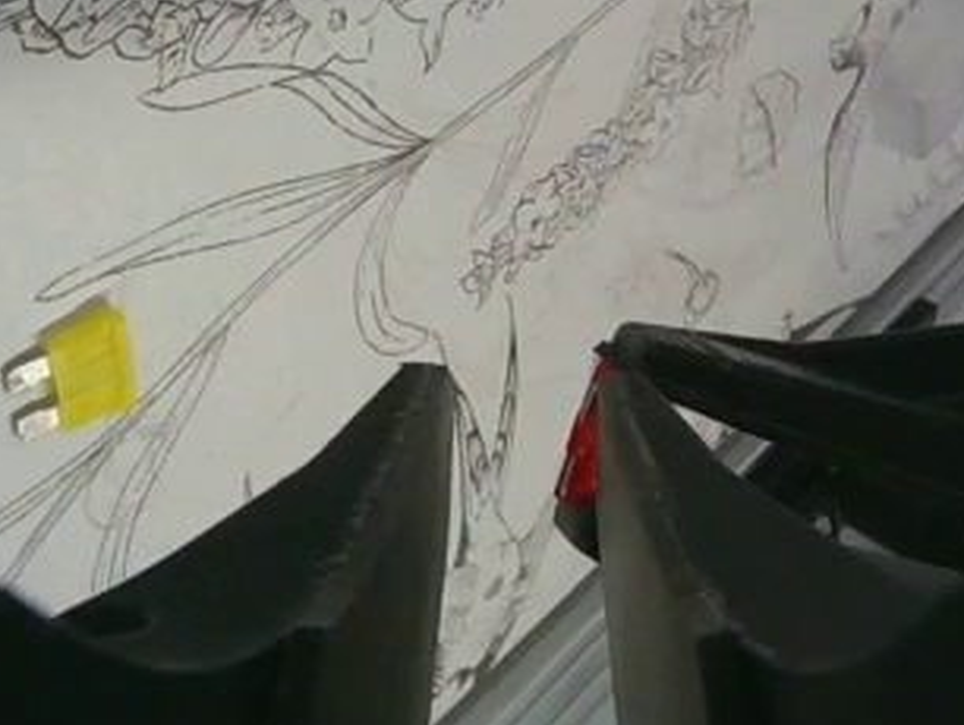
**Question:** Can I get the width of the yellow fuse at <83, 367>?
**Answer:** Around 18 mm

